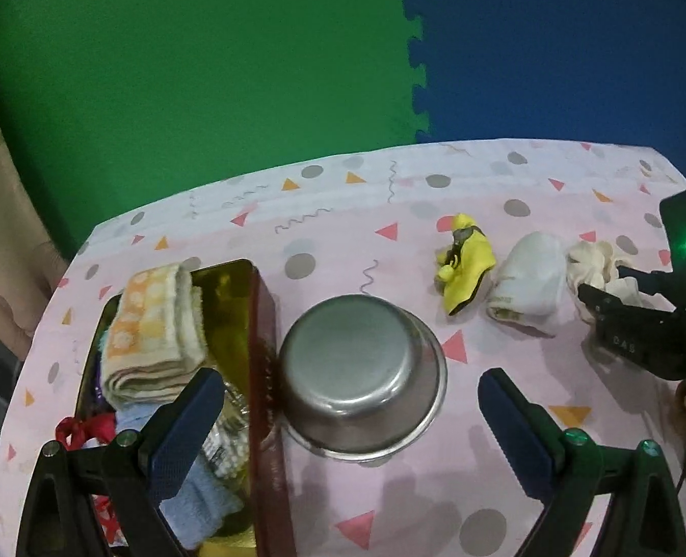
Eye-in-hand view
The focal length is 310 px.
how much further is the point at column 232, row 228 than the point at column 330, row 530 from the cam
22.0cm

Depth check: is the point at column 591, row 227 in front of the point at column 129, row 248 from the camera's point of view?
yes

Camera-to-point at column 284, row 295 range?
28.3cm

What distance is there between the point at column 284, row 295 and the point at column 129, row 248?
30.0cm

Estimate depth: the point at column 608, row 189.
31.3cm

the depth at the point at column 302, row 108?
39.7cm

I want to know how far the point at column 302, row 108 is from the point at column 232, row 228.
19.9cm

